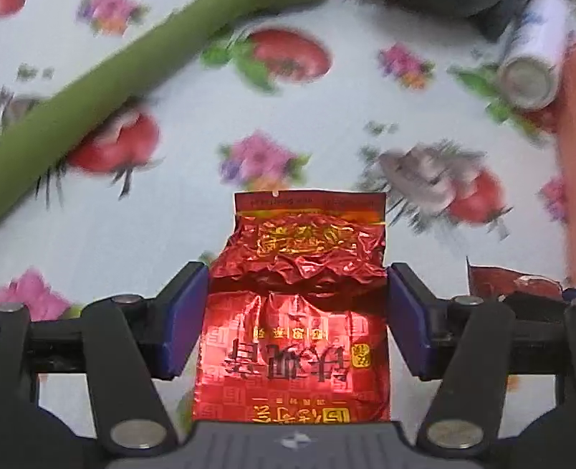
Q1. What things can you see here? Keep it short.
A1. Red foil packets, green stick, pale cylinder, patterned cloth, gripper

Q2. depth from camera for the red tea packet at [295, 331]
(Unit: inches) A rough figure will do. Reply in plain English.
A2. From where the picture was taken, the red tea packet at [295, 331] is about 6 inches away.

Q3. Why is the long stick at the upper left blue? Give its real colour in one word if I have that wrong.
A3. Green

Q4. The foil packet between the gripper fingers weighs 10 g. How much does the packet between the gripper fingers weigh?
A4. 10 g

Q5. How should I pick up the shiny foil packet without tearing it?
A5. Gently, by its sides

